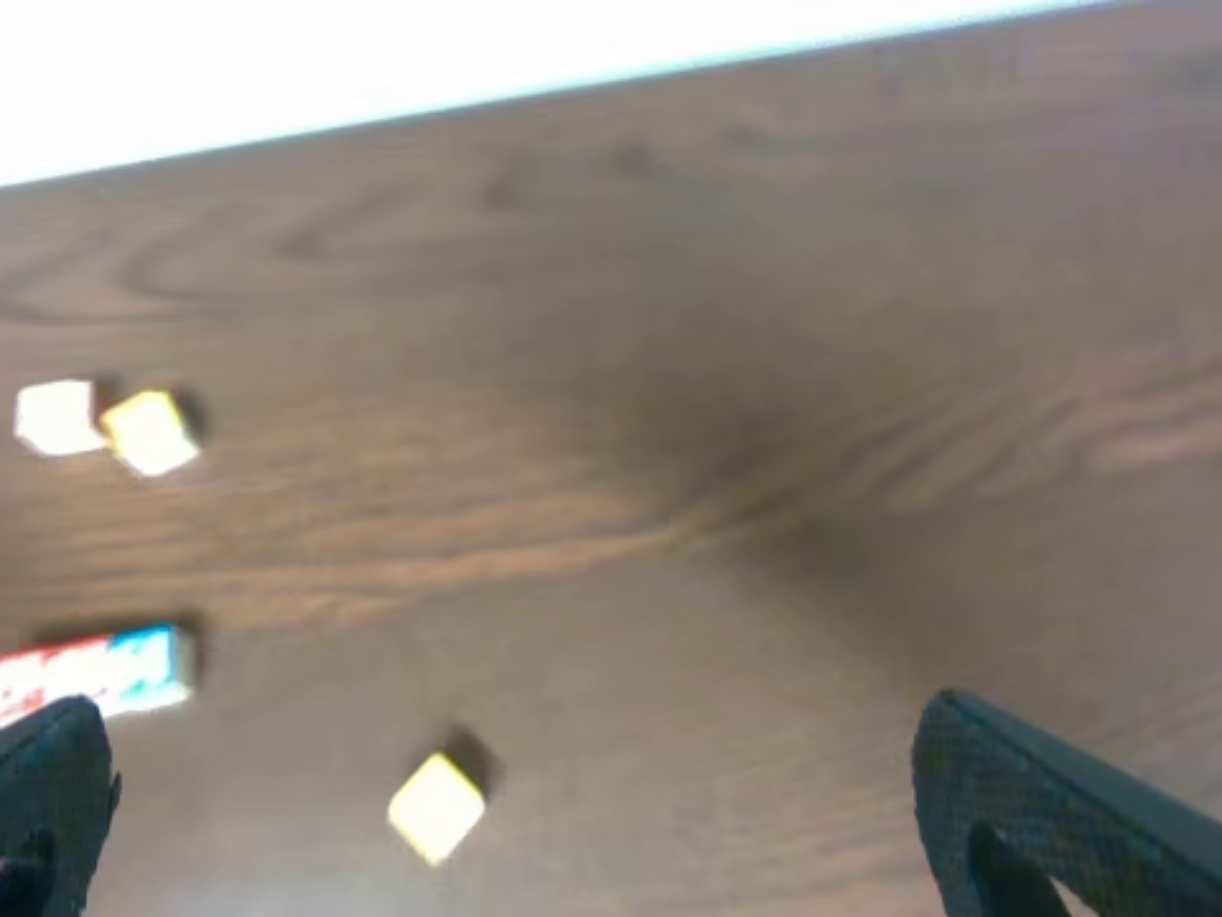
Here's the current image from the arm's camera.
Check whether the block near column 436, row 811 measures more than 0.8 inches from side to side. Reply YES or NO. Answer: YES
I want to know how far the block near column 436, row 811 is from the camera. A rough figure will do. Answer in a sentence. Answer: Looking through the camera, the block near column 436, row 811 is about 14 inches away.
